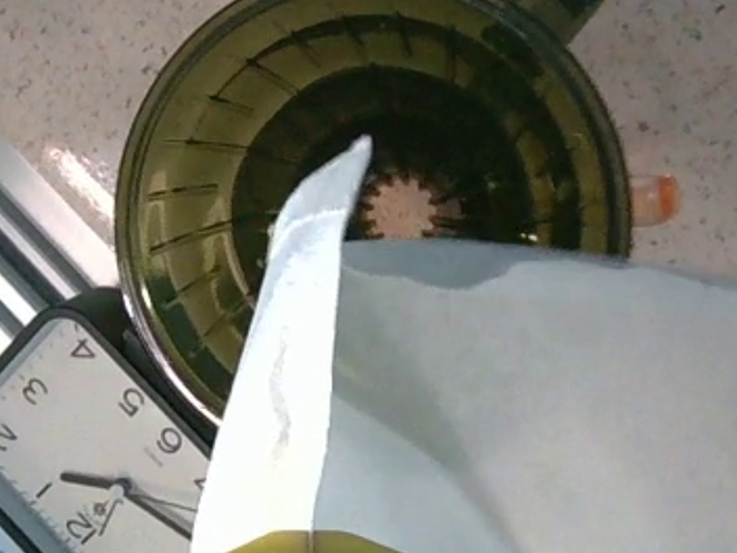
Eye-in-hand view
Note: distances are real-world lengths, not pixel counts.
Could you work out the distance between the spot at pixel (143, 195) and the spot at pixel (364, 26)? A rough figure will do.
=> 2 inches.
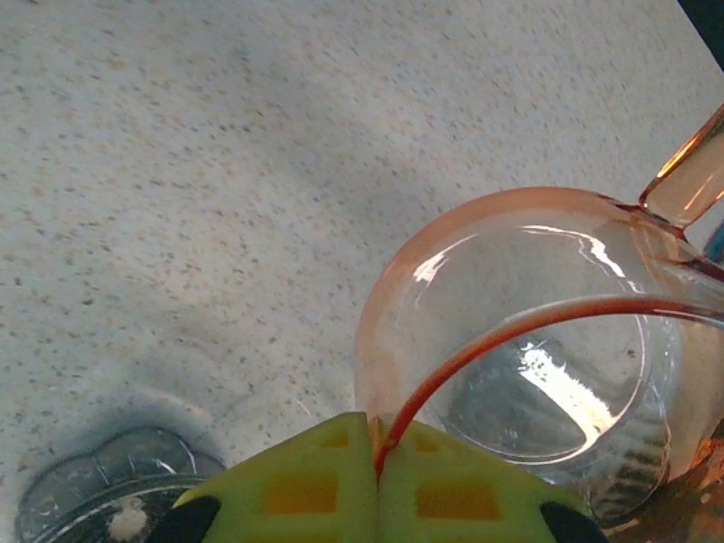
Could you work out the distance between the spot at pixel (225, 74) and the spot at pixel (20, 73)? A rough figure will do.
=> 4 inches.
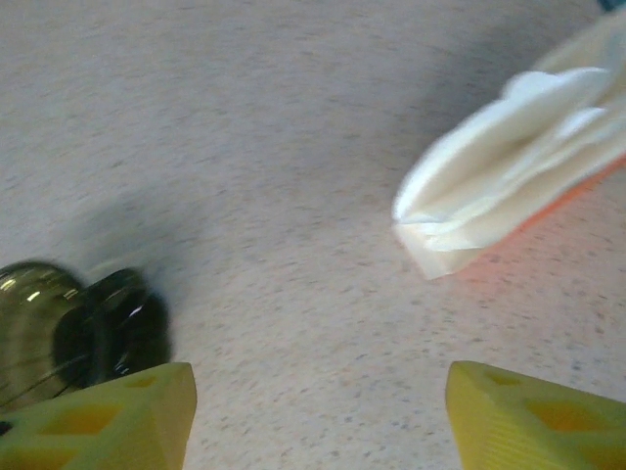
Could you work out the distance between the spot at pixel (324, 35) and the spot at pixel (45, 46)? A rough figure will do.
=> 11 inches.
